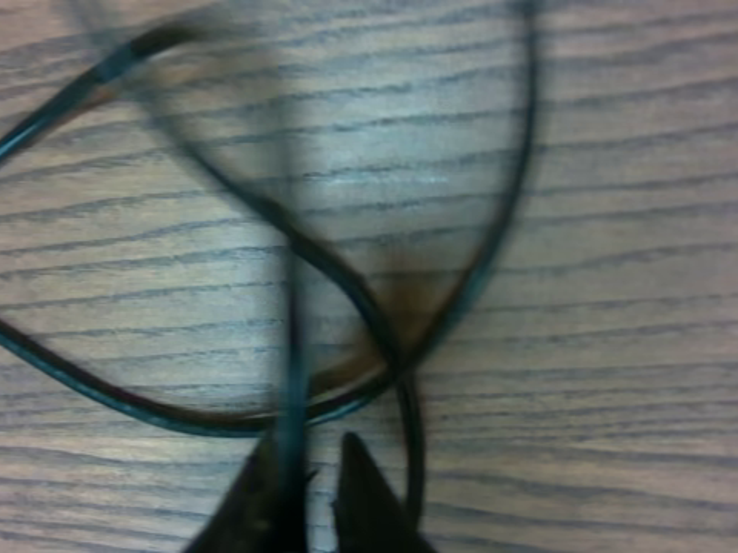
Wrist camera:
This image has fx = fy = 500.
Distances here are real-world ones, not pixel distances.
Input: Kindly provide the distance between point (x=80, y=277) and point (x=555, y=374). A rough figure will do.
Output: 13 centimetres.
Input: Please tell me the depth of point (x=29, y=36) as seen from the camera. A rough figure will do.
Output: 13 centimetres.
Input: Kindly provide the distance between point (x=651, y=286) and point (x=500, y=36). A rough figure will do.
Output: 7 centimetres.
